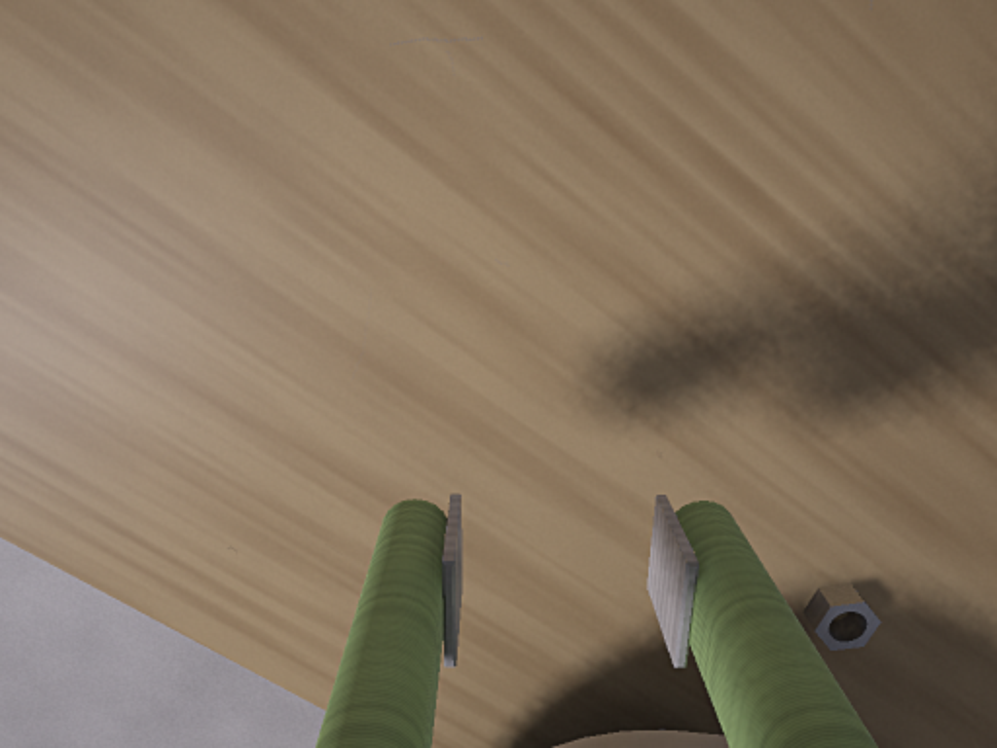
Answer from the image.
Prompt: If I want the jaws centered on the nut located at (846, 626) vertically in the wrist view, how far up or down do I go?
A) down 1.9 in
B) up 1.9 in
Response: A) down 1.9 in

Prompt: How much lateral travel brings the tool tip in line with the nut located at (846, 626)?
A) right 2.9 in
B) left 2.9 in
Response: A) right 2.9 in

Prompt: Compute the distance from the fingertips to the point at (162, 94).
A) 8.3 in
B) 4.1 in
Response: B) 4.1 in

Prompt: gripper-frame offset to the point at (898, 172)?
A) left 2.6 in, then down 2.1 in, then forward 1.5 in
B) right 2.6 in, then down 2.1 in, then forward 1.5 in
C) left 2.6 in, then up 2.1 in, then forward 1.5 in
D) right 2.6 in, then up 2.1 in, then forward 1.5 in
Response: D) right 2.6 in, then up 2.1 in, then forward 1.5 in

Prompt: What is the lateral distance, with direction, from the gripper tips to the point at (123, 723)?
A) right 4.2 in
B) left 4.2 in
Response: B) left 4.2 in

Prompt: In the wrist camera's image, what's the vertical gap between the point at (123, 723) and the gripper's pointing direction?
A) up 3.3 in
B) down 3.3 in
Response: B) down 3.3 in

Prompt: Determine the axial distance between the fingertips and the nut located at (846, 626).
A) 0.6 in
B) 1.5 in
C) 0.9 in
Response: B) 1.5 in

